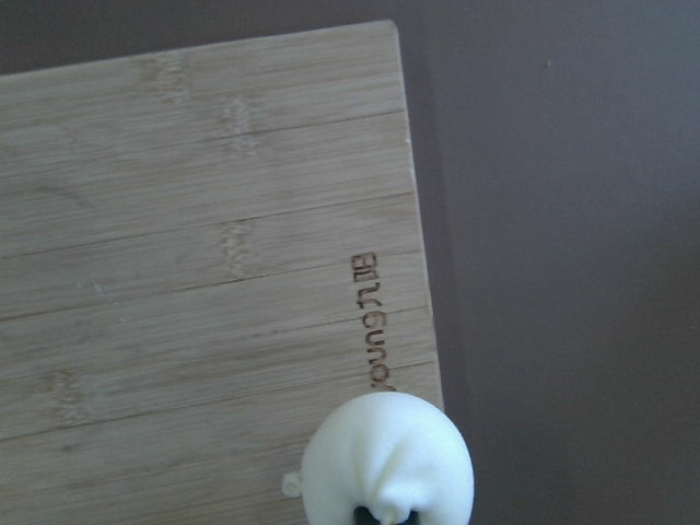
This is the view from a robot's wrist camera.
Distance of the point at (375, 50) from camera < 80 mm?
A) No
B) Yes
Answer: A) No
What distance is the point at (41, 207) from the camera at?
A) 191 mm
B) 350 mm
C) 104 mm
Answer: A) 191 mm
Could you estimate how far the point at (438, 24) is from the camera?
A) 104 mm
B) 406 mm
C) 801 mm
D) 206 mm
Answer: D) 206 mm
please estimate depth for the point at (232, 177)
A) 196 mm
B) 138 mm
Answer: A) 196 mm
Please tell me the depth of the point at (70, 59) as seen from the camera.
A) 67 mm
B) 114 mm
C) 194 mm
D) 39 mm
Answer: C) 194 mm
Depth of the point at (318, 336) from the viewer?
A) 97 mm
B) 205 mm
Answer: B) 205 mm
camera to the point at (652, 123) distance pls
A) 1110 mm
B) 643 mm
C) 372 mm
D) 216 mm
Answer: D) 216 mm
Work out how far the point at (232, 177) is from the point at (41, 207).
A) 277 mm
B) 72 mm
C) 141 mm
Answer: B) 72 mm
